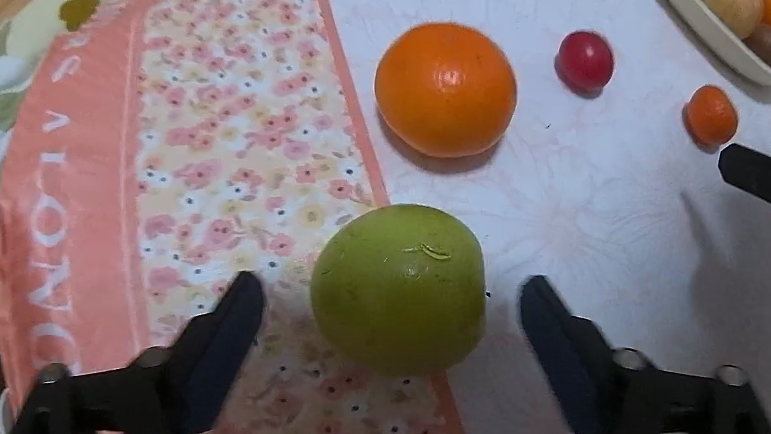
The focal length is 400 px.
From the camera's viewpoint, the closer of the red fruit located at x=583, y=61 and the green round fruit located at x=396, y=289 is the green round fruit.
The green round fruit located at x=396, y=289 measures five centimetres across.
